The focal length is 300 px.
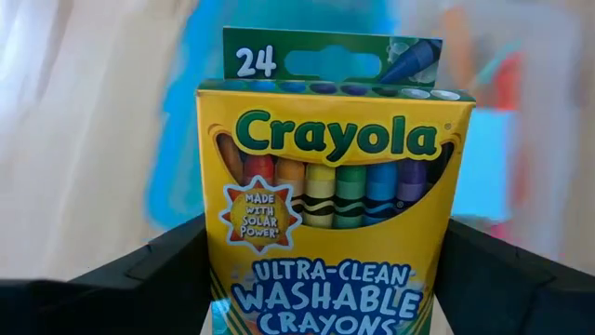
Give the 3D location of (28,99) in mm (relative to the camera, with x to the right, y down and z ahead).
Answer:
(-217, -57, 238)

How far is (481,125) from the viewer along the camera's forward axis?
0.240m

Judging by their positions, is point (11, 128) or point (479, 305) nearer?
point (479, 305)

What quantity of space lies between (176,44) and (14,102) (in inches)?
5.33

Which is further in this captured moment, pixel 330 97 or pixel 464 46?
pixel 464 46

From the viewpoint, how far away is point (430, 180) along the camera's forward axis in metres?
0.075

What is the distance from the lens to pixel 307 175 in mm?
74

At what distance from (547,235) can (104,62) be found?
1.238 ft

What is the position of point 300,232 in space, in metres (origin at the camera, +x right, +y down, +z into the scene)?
(0.000, 0.016, 0.078)

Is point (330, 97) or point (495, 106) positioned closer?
point (330, 97)

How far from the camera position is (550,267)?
6.5cm

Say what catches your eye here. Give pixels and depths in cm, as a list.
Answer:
- yellow-green crayon box (330,187): 7.5 cm

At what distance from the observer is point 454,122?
71 millimetres

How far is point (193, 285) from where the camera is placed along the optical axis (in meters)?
0.077

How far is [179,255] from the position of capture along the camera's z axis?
70 mm

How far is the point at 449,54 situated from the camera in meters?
0.247

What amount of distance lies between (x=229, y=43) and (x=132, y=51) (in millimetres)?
205

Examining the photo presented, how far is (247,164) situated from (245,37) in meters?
0.038
